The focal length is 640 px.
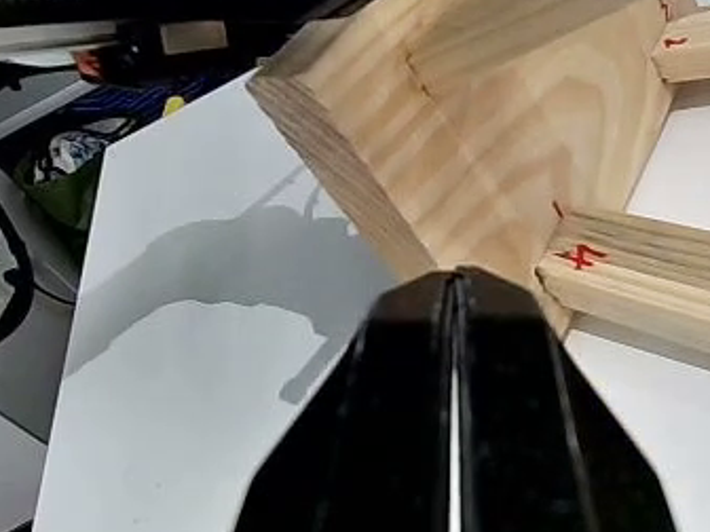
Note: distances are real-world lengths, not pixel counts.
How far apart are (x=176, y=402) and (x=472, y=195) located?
0.190 m

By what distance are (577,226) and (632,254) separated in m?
0.028

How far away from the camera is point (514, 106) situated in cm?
22.2

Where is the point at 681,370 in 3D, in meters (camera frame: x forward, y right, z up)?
(0.207, 0.111, -0.036)

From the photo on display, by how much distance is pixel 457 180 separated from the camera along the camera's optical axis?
207mm

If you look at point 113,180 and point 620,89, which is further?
point 113,180

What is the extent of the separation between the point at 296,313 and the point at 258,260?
61mm

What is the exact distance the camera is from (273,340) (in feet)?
1.063

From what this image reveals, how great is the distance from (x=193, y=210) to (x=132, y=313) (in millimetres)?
90

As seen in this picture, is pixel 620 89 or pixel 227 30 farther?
pixel 620 89

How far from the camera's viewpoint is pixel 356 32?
18.0 cm

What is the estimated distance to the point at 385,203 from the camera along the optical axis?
19.9cm

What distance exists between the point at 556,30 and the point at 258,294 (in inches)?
9.53

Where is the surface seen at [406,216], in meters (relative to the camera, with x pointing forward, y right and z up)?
(0.198, 0.016, 0.015)

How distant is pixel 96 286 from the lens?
0.448 meters

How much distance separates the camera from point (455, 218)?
0.208 m

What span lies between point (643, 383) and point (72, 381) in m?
0.304

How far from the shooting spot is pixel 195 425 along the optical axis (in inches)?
12.17

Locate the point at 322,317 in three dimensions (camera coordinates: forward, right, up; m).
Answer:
(0.319, -0.015, -0.025)

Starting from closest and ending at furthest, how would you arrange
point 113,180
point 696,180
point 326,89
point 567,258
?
point 326,89 < point 567,258 < point 696,180 < point 113,180

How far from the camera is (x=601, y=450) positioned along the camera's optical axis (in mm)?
62

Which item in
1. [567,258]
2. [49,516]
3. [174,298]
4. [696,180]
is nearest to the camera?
[567,258]

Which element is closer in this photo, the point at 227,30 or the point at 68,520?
the point at 227,30
